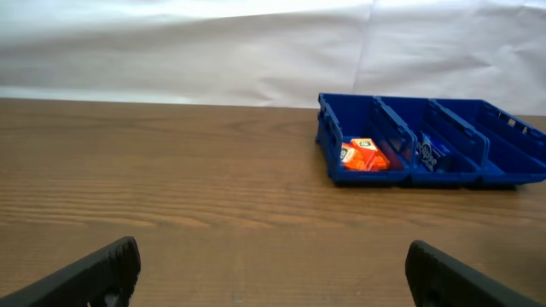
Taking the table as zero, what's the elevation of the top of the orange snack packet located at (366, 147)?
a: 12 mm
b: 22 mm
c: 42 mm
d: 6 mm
c

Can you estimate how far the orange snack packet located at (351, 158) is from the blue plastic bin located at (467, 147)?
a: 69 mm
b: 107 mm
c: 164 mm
c

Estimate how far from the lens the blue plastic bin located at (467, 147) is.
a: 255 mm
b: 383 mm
b

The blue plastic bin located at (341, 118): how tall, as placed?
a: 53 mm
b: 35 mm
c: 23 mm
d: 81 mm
d

